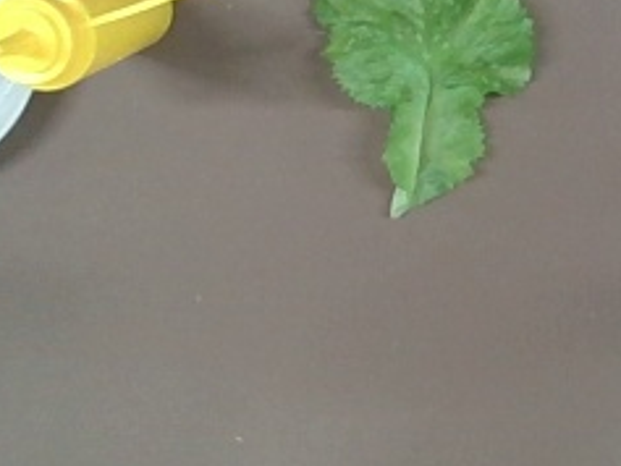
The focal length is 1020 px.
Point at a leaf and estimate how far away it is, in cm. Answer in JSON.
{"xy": [423, 17], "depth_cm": 55.4}
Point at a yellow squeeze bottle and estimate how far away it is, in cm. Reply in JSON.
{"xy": [56, 30], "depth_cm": 41.9}
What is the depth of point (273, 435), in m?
0.631
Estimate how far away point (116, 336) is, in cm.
61.5
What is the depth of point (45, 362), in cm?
61.9
